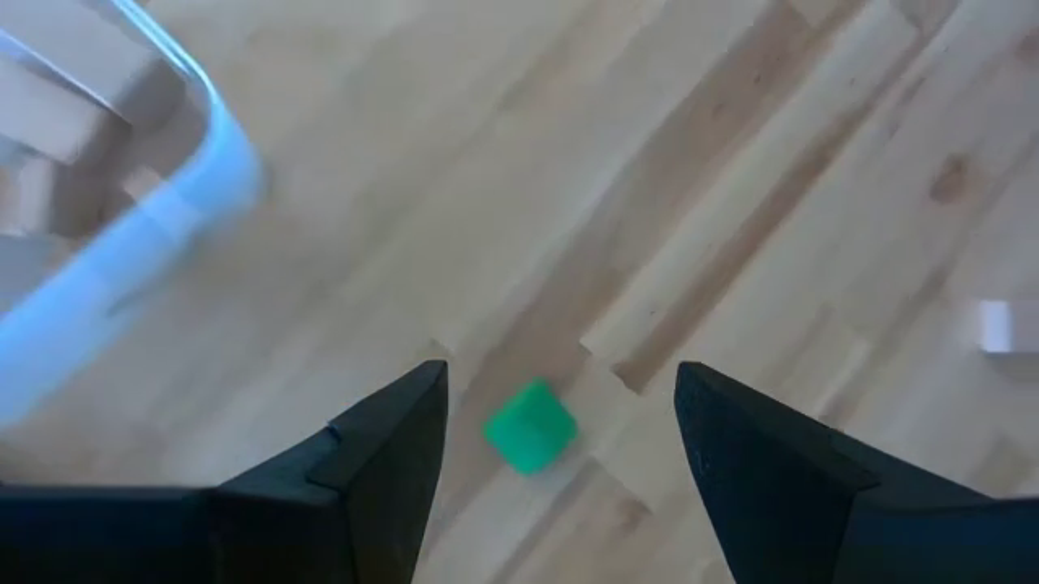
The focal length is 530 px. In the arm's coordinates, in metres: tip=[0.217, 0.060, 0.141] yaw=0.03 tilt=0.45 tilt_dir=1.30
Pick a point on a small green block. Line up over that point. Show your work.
Small green block: at (531, 429)
Going straight down, the gripper lands at: (498, 360)
Error right in the image ≈ 0.014 m
Error up in the image ≈ -0.032 m
Image right, in the arm's axes = (cos(yaw), sin(yaw)) = (cos(0.03), sin(0.03)) = (1.000, 0.030)
Image up, in the arm's axes = (-sin(yaw), cos(yaw)) = (-0.030, 1.000)
Move = error right × image right + error up × image up = 0.014 × (1.000, 0.030) + (-0.032) × (-0.030, 1.000) = (0.015, -0.032) m
New position = tip + move = (0.217, 0.060) + (0.015, -0.032) = (0.232, 0.028) m
Length of the move = √(0.015² + (-0.032)²) = 0.035 m
Lined up to begin with (within 0.02 m)? 0.035 ≥ 0.02, so no
